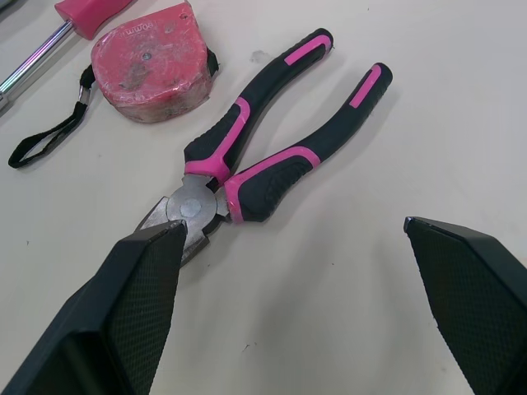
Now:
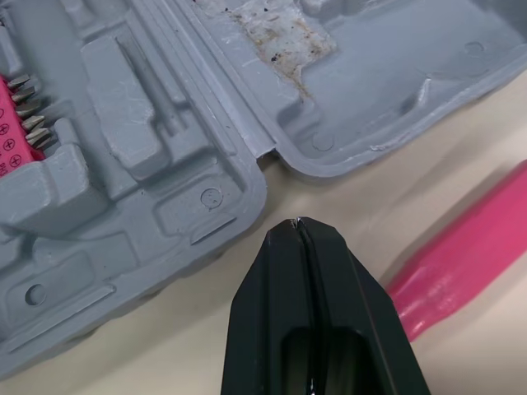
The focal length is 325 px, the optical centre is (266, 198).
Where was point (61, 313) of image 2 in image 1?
out of view
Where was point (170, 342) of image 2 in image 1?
out of view
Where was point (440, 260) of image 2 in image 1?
out of view
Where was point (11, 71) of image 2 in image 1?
out of view
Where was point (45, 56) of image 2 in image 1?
out of view
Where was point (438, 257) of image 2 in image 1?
out of view
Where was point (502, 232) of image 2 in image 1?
out of view
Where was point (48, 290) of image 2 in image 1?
out of view
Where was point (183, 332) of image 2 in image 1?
out of view
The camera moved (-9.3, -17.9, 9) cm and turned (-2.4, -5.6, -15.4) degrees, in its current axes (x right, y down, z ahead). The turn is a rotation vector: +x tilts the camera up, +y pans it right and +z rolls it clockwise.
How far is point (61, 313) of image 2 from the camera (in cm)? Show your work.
Same point in image 1: out of view, so can't triangulate
Estimated depth ≈ 10.7 cm
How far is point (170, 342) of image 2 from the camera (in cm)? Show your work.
Same point in image 1: out of view, so can't triangulate
Estimated depth ≈ 11.5 cm
